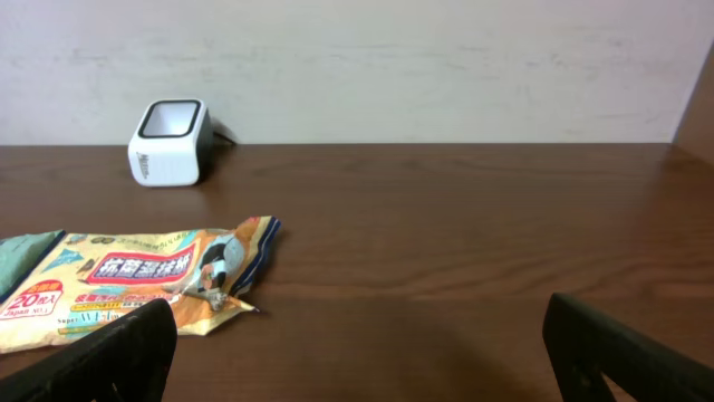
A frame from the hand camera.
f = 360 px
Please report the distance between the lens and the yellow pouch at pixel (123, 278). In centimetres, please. around 29.3 cm
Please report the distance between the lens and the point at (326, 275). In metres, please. around 0.345 m
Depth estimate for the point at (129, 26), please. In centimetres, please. around 52.5 cm
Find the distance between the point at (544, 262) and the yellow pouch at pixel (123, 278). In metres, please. around 0.383 m
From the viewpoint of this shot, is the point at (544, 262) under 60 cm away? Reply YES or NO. YES
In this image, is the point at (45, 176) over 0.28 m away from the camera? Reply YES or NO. YES
